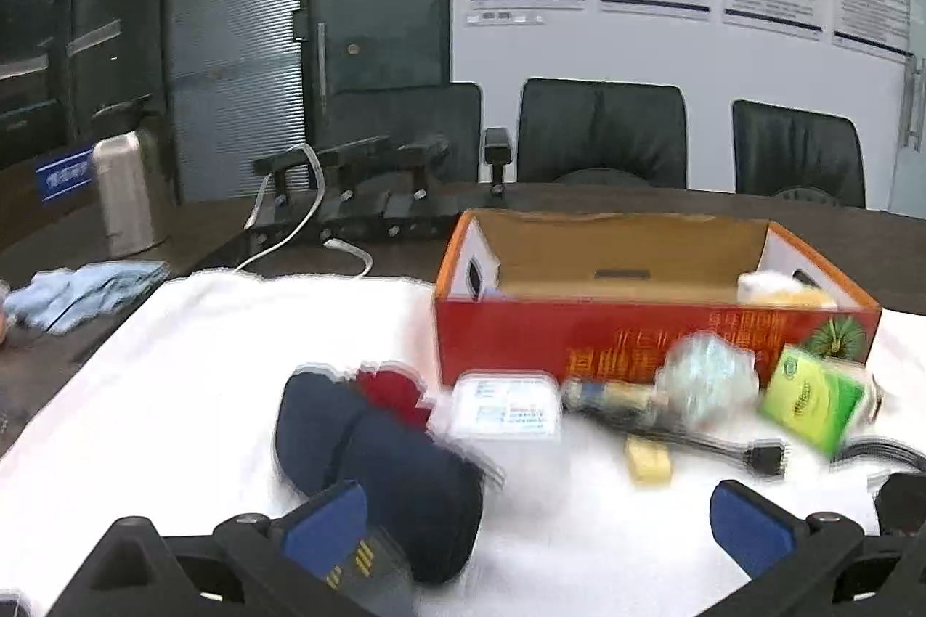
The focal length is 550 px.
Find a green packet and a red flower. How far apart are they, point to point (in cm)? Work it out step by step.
Green packet: pixel (814, 398), depth: about 31.3 cm
Red flower: pixel (390, 388), depth: about 28.2 cm
Offset across the image: about 25.3 cm
Depth offset = 31.3 - 28.2 = 3.1 cm
Straight-line distance = sqrt(offset across the image^2 + depth offset^2) = sqrt(25.3^2 + 3.1^2) = 25.5 cm
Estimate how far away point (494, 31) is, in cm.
247.8
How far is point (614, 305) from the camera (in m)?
0.343
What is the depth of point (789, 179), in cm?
151.3
